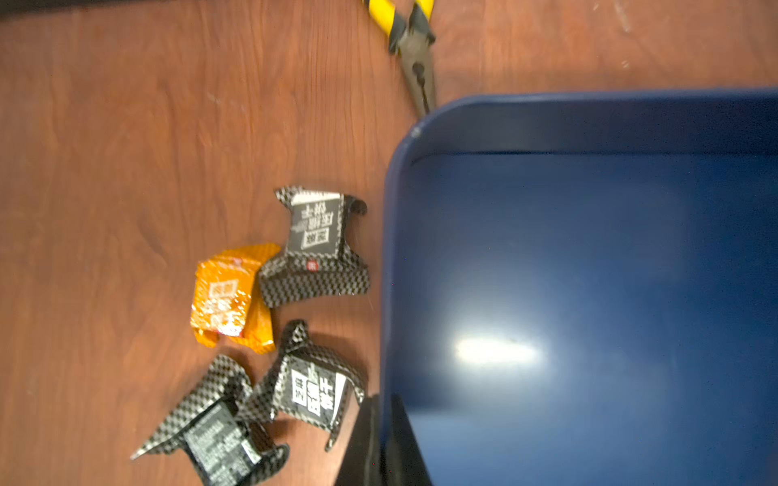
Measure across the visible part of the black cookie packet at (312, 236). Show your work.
True size: about 6.7 cm
Edge pixels: (310, 190), (315, 296)
Apparent size = sqrt((315 - 310)^2 + (296 - 190)^2) = 106 px
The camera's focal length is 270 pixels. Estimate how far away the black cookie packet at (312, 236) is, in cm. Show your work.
Depth = focal length * true size / apparent size = 270 * 6.7 / 106 = 17.1 cm
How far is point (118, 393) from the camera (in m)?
0.192
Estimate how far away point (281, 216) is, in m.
0.200
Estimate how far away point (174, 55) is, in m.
0.225
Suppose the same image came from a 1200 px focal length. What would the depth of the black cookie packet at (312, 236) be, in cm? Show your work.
Depth = focal length * true size / apparent size = 1200 * 6.7 / 106 = 75.8 cm
